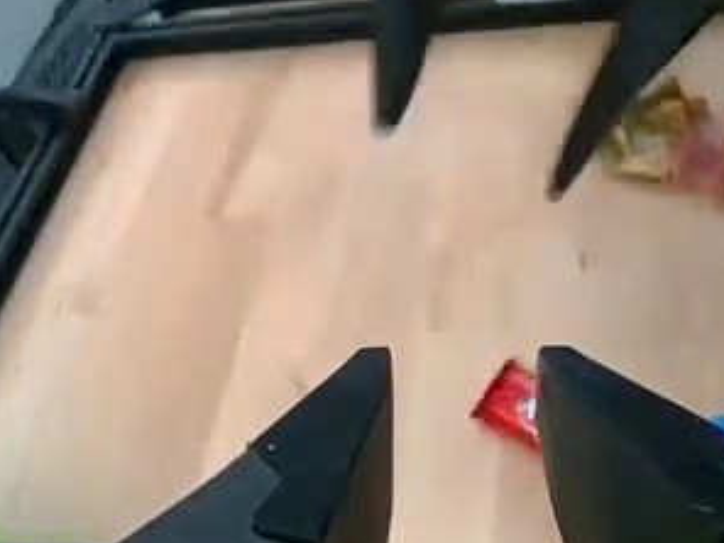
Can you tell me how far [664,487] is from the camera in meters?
0.068

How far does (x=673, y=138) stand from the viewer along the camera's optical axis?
419mm

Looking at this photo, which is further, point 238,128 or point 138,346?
point 238,128

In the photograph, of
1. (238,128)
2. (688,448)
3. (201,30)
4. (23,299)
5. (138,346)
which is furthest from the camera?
(201,30)

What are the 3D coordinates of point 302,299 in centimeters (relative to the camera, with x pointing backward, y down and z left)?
(-42.4, 1.5, 3.1)

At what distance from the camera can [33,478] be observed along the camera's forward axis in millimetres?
398

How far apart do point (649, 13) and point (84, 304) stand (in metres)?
0.360

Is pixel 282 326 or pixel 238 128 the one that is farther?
pixel 238 128

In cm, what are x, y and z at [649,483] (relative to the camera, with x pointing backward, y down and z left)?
(-7.0, 1.9, -2.6)

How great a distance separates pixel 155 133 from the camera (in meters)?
0.537

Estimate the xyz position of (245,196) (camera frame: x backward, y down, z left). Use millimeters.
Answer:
(-480, -45, 69)

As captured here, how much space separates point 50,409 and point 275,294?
0.131 meters

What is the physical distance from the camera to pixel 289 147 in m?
0.498

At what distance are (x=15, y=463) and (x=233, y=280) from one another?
5.64 inches

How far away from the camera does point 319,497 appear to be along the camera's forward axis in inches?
2.60

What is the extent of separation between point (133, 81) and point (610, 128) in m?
0.440

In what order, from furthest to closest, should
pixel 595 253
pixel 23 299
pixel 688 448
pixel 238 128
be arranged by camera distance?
pixel 238 128, pixel 23 299, pixel 595 253, pixel 688 448

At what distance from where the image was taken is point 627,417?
82 millimetres

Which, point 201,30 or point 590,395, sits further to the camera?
point 201,30

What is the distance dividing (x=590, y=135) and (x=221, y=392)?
0.807 ft

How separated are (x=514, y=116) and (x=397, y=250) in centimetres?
11.5

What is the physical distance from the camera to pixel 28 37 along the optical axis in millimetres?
2294

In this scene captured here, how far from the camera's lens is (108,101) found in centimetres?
56.9
